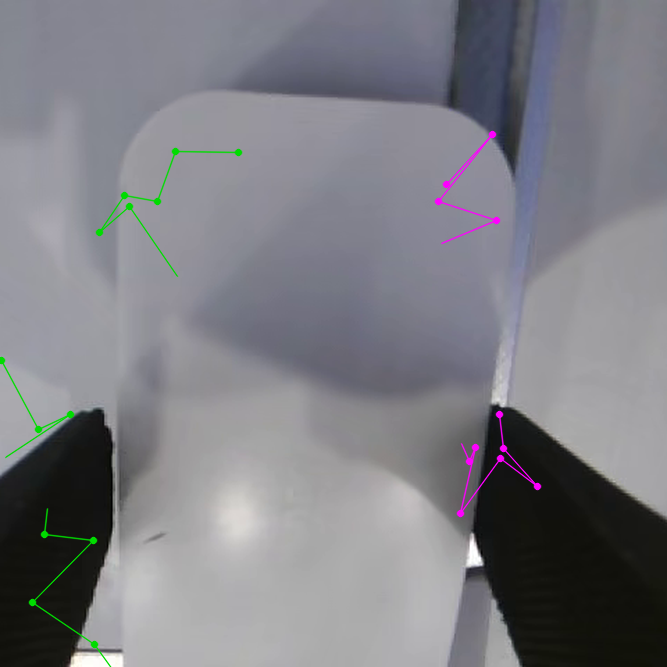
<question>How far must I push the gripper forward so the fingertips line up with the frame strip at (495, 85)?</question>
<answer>31 millimeters.</answer>
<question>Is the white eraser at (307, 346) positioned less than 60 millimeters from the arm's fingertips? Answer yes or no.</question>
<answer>Yes.</answer>
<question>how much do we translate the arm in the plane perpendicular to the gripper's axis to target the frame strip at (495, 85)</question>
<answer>39 millimeters right, 58 millimeters up.</answer>
